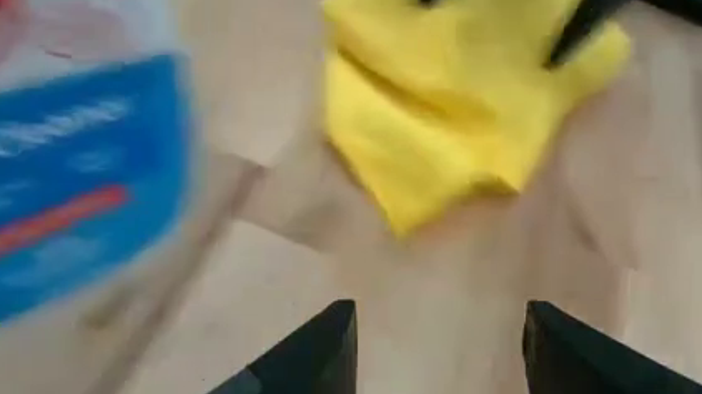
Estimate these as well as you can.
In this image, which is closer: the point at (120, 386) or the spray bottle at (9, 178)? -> spray bottle at (9, 178)
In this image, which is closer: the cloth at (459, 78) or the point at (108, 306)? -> point at (108, 306)
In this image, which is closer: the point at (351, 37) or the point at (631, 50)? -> point at (351, 37)
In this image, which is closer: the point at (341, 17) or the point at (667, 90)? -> point at (341, 17)
